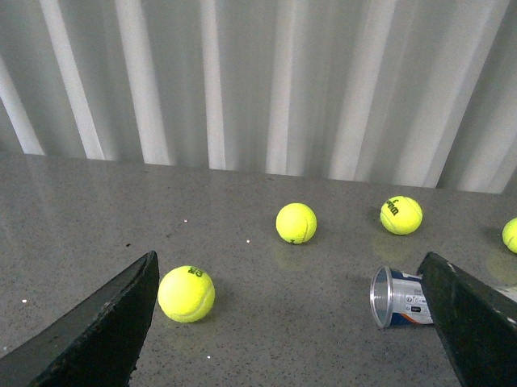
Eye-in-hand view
What's the approach distance from the fingertips to the can @ (397, 298) (cm)? Tell me briefly. Around 18 cm to go.
What's the approach distance from the fingertips to the tennis ball @ (186, 290) (cm)? Tell me briefly. Around 19 cm to go.
how much to nudge the hand left or right for the tennis ball @ (186, 290)
(Unit: cm) Tell me briefly. 9 cm to the left, approximately.
Looking at the gripper, is the can @ (397, 298) off to its left or its right? Tell me briefly. Looks like right.
